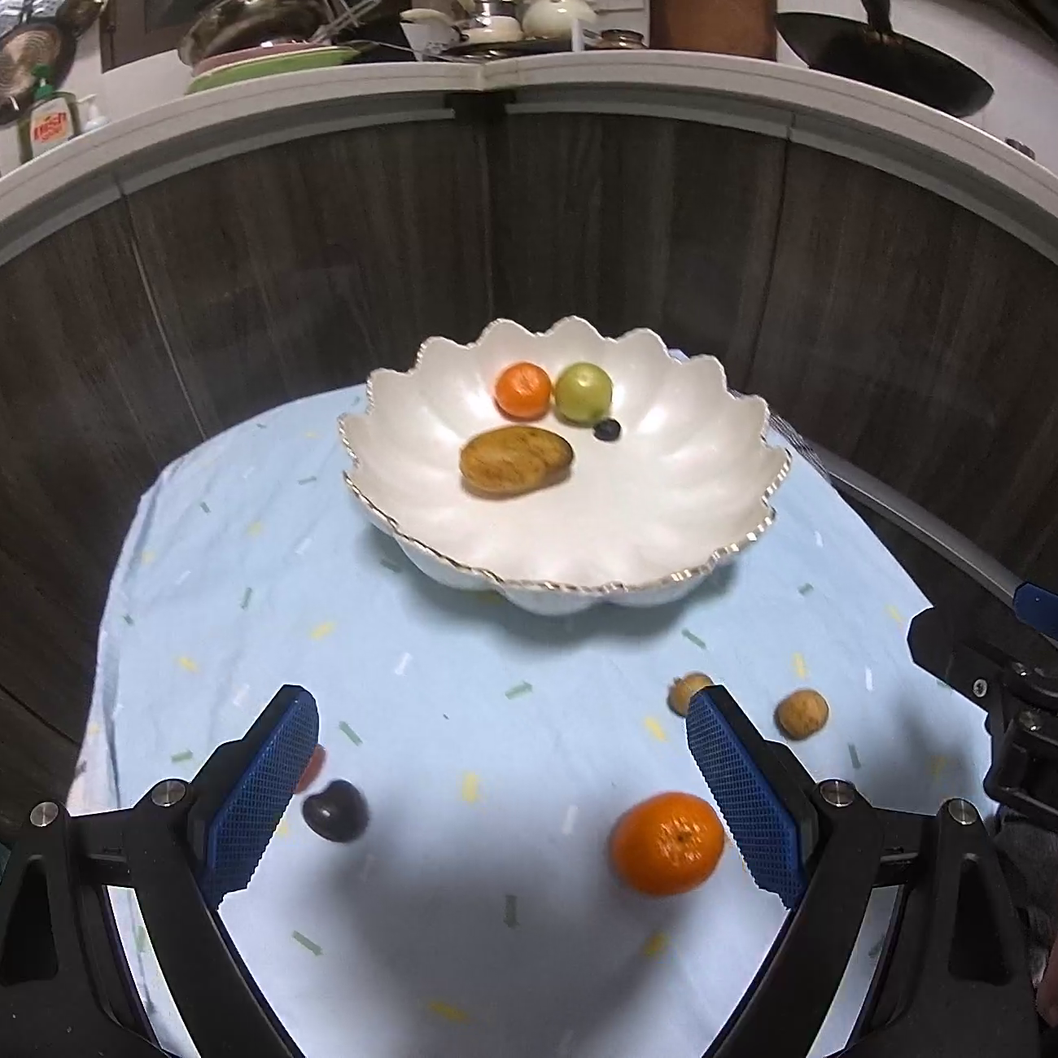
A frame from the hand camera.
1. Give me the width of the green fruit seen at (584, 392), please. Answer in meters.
About 0.046 meters.
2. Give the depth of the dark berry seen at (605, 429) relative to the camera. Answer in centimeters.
About 37.3 centimeters.
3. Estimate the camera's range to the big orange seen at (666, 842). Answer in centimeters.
About 16.5 centimeters.
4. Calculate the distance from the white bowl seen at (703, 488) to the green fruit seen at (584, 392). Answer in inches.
About 4.6 inches.
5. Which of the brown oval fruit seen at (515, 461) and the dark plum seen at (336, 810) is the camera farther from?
The brown oval fruit.
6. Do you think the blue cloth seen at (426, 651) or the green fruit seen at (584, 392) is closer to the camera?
The blue cloth.
